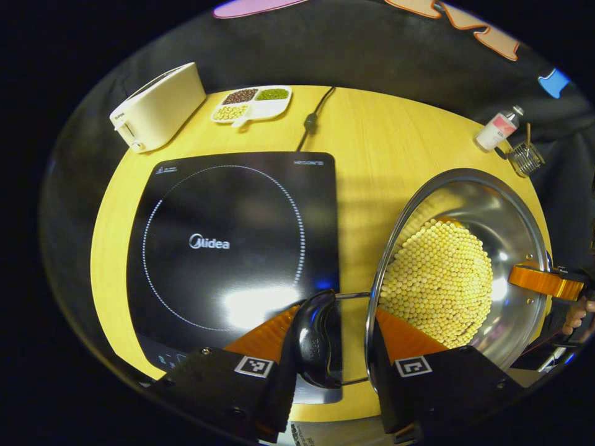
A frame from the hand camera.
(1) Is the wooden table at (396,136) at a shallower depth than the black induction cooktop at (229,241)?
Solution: no
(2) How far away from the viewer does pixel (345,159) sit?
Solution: 283 mm
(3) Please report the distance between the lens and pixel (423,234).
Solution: 170 mm
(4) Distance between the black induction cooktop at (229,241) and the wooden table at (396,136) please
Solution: 341 mm
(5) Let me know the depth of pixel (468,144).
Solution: 300 mm
